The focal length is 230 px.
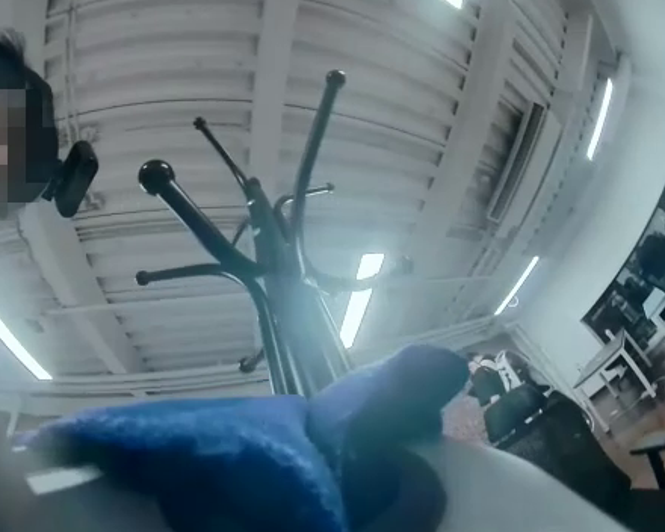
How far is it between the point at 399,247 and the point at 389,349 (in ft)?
4.799

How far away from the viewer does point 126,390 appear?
70.44 inches

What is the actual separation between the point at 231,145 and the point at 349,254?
1493 mm

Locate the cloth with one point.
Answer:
[262, 478]

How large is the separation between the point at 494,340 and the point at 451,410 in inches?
81.37

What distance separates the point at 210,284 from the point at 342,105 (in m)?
1.910

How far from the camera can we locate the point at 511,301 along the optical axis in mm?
3476

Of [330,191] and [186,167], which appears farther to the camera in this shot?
[186,167]

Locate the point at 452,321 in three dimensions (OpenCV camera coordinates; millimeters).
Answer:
(2161, 940, 3790)

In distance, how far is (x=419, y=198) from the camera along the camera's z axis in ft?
7.508

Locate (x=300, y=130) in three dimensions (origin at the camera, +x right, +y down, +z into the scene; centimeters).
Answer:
(-22.0, -99.7, 155.9)

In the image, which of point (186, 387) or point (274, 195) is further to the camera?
point (186, 387)

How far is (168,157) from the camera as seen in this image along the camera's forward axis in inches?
51.42

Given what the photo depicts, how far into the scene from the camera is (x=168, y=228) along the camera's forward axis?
1.567 meters

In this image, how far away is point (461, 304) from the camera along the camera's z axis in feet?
11.775

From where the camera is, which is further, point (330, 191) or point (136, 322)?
point (136, 322)

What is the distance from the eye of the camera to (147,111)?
1079 mm

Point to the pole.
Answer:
(283, 321)

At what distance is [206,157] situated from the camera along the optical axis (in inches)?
55.95
